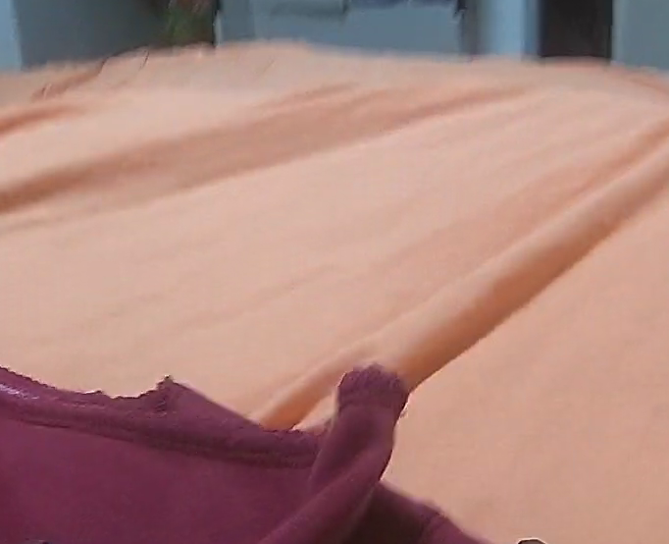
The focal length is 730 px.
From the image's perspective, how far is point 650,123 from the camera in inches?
21.69

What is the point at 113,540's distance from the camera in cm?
17.3

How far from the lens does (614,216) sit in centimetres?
42.0

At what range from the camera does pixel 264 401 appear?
0.292 metres

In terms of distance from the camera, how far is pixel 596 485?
23.7cm

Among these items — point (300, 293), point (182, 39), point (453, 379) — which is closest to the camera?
point (453, 379)

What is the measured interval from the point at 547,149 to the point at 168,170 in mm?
276

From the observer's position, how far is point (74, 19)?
9.617ft

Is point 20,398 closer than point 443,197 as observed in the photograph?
Yes

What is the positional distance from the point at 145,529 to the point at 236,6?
104.49 inches

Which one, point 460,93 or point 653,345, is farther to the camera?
point 460,93

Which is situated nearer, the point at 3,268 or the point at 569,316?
the point at 569,316

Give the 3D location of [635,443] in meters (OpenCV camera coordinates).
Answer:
(0.113, 0.061, 0.254)

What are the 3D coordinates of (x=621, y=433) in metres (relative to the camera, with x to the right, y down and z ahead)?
(0.110, 0.058, 0.260)

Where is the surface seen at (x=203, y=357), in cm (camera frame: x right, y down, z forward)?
(-5.9, 3.8, 32.7)

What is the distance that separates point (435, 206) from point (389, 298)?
11.1 cm

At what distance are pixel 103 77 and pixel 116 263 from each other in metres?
1.226

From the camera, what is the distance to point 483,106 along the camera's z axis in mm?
623

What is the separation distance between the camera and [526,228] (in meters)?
0.415

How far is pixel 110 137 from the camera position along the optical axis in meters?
0.594

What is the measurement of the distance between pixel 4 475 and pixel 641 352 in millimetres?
259

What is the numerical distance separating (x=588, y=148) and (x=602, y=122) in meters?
0.070

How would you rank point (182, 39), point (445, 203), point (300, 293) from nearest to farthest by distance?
point (300, 293) → point (445, 203) → point (182, 39)
